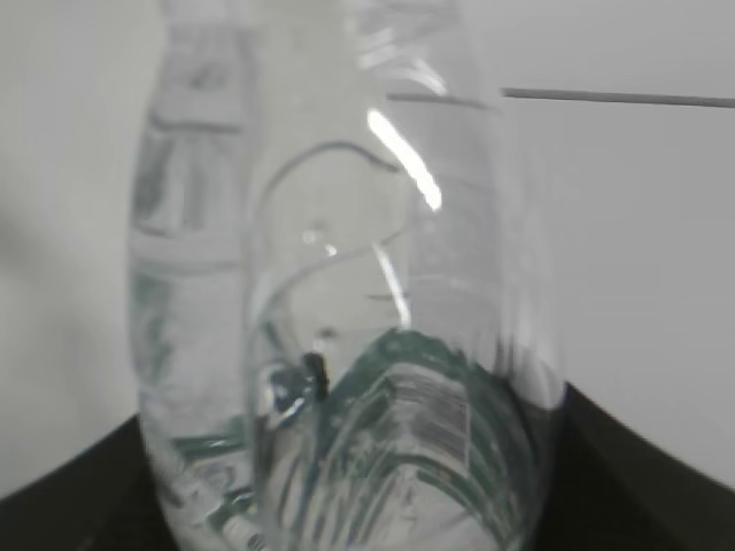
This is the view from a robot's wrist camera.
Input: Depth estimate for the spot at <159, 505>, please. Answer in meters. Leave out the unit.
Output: 0.077
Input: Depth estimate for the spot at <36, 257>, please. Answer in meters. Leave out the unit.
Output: 0.189
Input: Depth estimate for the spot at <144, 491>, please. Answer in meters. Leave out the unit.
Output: 0.072
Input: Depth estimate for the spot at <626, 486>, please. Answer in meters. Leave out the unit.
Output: 0.070
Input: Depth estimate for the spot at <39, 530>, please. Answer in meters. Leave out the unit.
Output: 0.060
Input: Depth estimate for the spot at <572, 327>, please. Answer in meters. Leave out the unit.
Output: 0.362
